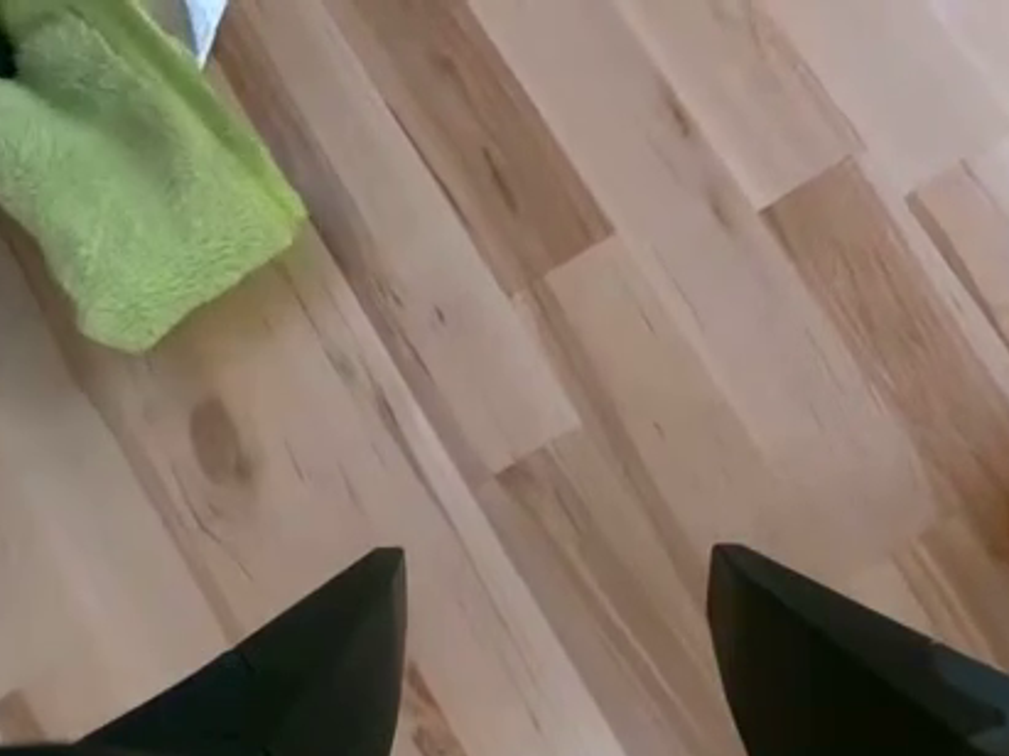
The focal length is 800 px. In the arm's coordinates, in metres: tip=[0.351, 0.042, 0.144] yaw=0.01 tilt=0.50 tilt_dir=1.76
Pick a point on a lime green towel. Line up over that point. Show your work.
Lime green towel: at (128, 170)
Going straight down, the gripper lands at: (569, 565)
Error right in the picture: about -0.141 m
Error up in the picture: about 0.124 m
Picture right, in the arm's axes = (cos(yaw), sin(yaw)) = (cos(0.01), sin(0.01)) = (1.000, 0.010)
Picture up, in the arm's axes = (-sin(yaw), cos(yaw)) = (-0.010, 1.000)
Move = error right * picture right + error up * picture up = -0.141 * (1.000, 0.010) + 0.124 * (-0.010, 1.000) = (-0.142, 0.123) m
New position = tip + move = (0.351, 0.042) + (-0.142, 0.123) = (0.209, 0.165) m
Length of the move = sqrt((-0.142)^2 + 0.123^2) = 0.188 m
Lined up before the move (within 0.02 m)? 0.188 >= 0.02, so no
